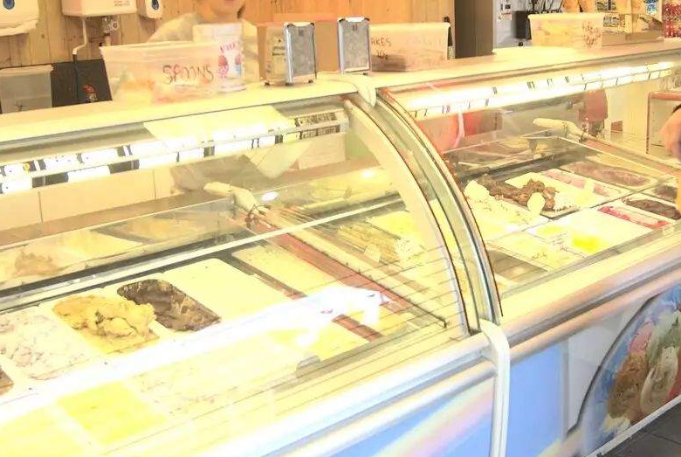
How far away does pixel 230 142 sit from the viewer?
98.9 inches

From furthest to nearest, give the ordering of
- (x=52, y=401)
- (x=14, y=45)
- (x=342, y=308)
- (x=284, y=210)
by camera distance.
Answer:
(x=14, y=45), (x=284, y=210), (x=342, y=308), (x=52, y=401)

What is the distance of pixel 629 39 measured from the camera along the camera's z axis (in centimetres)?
396

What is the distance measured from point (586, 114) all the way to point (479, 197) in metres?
0.97

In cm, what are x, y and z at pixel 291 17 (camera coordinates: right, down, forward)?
(-16, -72, 312)

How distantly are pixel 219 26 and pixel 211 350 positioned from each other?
3.17 ft

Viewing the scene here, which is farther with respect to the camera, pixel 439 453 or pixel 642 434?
pixel 642 434

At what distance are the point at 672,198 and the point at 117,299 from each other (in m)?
2.39

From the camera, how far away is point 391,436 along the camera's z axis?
239cm

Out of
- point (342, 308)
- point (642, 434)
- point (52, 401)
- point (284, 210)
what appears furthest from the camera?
point (642, 434)

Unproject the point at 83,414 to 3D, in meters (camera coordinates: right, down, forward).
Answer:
(-0.60, 0.44, 2.23)

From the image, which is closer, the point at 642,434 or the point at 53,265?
the point at 53,265

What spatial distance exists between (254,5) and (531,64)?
4431 millimetres

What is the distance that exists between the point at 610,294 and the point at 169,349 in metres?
1.49

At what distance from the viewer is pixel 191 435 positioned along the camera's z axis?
2.17 metres

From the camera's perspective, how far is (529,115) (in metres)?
4.14

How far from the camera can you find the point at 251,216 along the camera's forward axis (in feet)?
10.4

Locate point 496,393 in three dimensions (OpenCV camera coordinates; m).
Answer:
(0.45, 0.48, 2.62)

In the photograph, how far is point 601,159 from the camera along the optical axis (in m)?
4.16

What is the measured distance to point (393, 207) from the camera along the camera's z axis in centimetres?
321

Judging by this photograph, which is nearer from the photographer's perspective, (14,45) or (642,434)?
(642,434)

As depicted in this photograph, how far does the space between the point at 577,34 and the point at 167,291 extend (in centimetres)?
206

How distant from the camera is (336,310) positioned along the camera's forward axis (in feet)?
8.79
